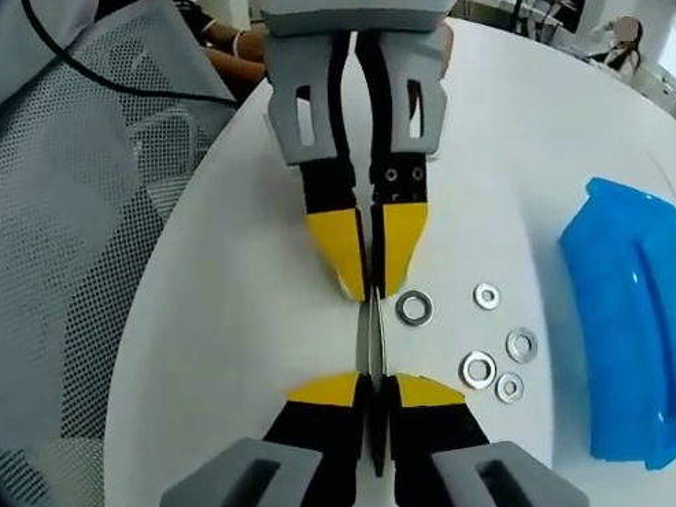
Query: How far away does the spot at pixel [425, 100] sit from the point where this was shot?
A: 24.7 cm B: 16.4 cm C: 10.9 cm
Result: C
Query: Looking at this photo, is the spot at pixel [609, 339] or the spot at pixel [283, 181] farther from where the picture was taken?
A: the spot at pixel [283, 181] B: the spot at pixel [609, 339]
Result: A
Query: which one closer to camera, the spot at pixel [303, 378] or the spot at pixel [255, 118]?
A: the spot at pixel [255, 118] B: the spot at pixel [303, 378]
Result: B
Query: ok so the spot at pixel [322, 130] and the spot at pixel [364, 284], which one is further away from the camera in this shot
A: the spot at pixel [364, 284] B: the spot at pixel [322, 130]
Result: A
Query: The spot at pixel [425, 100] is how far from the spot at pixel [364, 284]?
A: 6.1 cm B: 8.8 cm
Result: B
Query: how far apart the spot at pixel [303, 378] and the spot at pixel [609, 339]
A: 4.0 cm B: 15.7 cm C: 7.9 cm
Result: B
